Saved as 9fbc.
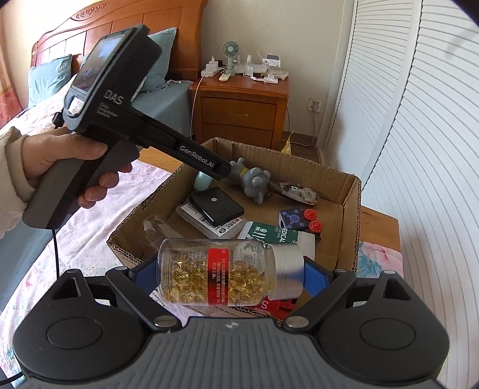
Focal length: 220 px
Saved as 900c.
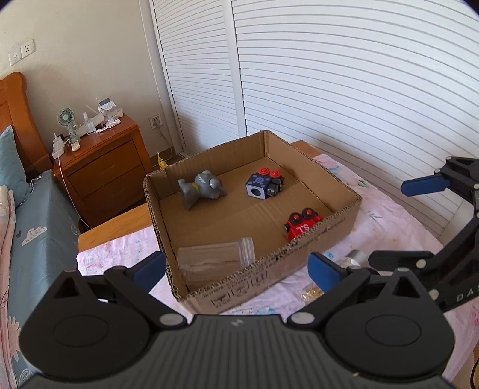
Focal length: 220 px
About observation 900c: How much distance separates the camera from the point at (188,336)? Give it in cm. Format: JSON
{"value_cm": 5.1}

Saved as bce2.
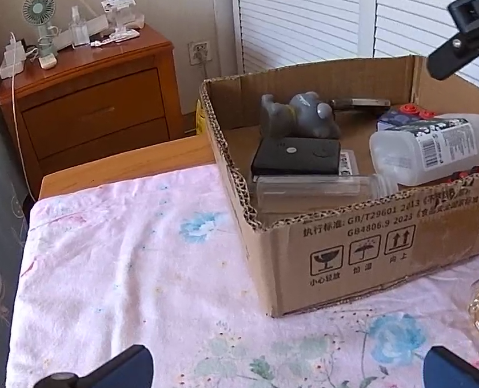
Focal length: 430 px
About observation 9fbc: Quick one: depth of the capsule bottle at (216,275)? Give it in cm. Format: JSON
{"value_cm": 11.3}

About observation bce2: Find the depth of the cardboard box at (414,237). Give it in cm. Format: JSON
{"value_cm": 24.2}

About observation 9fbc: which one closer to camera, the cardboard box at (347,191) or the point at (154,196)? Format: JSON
{"value": "point at (154,196)"}

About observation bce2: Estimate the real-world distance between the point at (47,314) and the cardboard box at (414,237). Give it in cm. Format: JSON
{"value_cm": 25.7}

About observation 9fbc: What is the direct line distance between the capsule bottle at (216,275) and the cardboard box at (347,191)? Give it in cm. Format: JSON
{"value_cm": 29.2}

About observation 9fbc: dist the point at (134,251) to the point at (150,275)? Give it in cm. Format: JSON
{"value_cm": 16.2}

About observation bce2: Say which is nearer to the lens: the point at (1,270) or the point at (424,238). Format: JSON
{"value": "point at (424,238)"}

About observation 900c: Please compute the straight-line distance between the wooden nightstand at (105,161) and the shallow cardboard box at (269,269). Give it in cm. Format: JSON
{"value_cm": 97.9}

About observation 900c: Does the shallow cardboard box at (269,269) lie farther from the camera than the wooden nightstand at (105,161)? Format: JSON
{"value": false}

